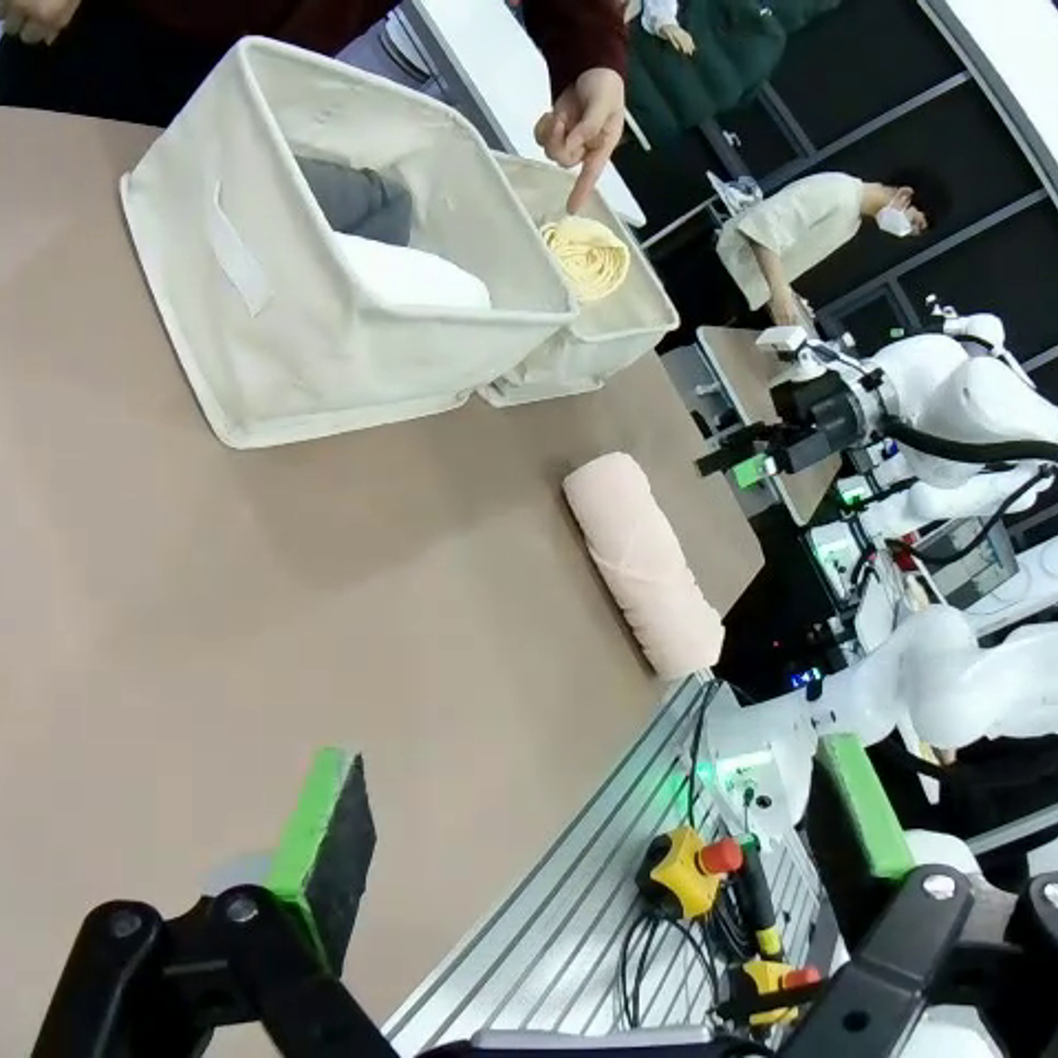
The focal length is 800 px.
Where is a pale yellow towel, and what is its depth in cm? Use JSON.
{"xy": [585, 258], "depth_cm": 65.2}
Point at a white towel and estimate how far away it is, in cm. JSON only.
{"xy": [417, 276], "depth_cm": 54.8}
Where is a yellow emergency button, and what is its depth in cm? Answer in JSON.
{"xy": [686, 867], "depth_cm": 81.3}
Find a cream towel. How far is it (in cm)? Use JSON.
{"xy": [640, 563], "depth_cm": 71.2}
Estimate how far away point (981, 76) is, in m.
3.243
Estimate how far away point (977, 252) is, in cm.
369.6
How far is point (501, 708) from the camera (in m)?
0.541
